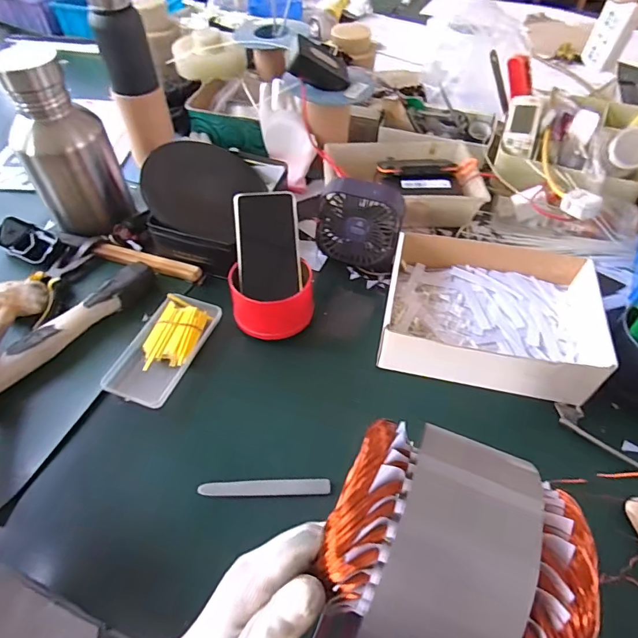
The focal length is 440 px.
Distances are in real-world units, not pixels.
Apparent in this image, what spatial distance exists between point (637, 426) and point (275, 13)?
0.94 metres

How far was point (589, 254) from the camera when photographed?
661 millimetres

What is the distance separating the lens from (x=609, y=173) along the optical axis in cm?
67.4

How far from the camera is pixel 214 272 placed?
2.047 feet

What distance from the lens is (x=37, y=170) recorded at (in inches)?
23.79

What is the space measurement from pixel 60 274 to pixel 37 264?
0.04m

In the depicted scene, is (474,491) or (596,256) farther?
(596,256)

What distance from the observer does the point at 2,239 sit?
2.120ft

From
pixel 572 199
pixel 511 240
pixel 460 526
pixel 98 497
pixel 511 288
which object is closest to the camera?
pixel 460 526

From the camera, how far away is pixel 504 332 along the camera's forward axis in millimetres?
524

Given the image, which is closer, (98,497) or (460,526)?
(460,526)

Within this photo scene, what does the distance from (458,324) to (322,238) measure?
0.23 metres

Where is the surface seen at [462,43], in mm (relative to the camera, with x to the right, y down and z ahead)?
(284, -549, 874)

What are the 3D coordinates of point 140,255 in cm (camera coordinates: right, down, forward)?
(-25.6, -9.2, 63.0)

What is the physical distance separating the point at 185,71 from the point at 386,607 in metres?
1.00

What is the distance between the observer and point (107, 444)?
0.48 m

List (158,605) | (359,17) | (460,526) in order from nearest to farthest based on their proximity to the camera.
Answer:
(460,526) < (158,605) < (359,17)

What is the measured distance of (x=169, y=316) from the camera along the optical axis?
55.6 cm

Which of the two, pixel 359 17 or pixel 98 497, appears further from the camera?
pixel 359 17

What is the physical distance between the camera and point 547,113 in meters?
0.70

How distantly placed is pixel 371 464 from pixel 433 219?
493 mm

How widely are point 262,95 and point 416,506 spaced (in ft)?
2.42

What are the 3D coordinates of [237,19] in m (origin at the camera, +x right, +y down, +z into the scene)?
(-0.197, -0.726, 1.066)
